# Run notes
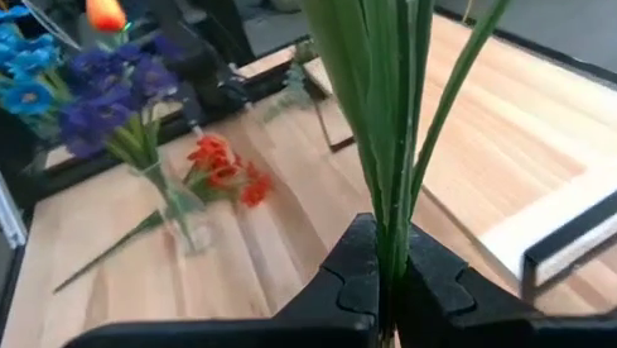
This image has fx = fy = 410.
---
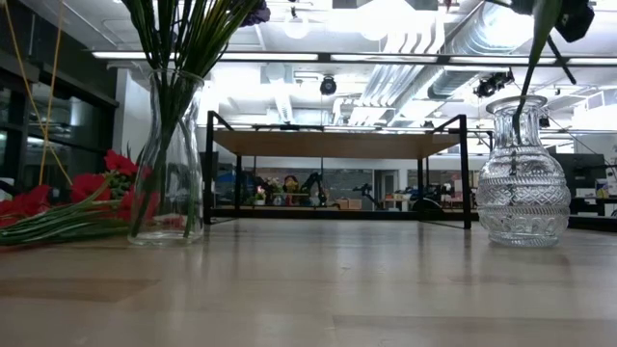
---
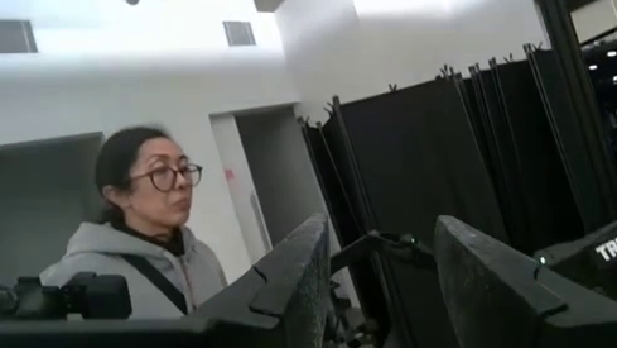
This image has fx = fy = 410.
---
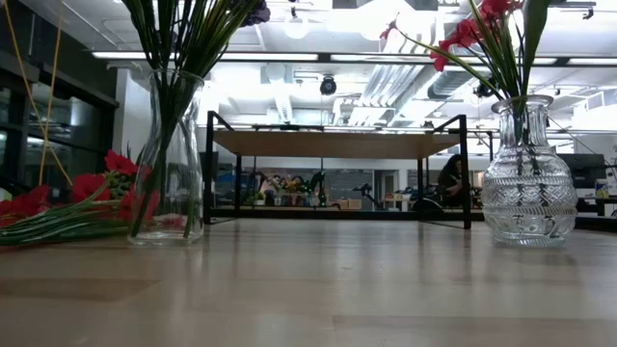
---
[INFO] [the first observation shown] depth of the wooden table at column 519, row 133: 33 cm
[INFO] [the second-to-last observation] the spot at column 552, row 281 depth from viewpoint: 7 cm
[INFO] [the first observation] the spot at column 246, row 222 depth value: 57 cm
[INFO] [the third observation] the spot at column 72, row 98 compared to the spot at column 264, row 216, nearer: the spot at column 72, row 98
